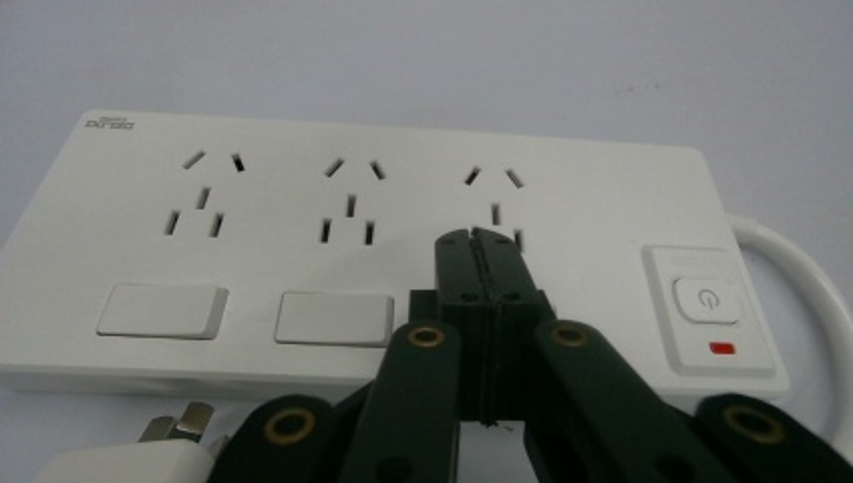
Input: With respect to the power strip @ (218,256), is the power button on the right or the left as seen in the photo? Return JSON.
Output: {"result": "right"}
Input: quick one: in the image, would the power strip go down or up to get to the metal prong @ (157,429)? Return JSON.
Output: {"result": "down"}
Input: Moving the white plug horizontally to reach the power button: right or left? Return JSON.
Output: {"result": "right"}
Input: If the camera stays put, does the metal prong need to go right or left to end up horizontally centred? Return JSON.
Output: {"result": "right"}
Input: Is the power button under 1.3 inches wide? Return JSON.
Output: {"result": true}
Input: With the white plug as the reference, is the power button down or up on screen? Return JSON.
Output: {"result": "up"}
